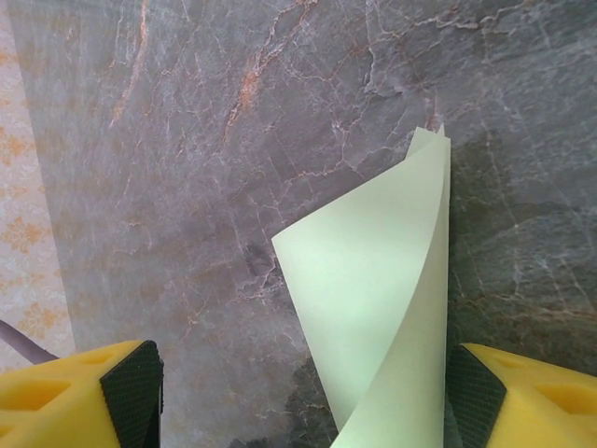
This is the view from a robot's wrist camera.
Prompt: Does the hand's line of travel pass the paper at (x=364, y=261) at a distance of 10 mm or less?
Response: no

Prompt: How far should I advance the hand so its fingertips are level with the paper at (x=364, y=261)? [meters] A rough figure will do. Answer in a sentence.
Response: Ignoring sideways offset, the paper at (x=364, y=261) is ahead of the fingertips along the approach axis by 0.03 m.

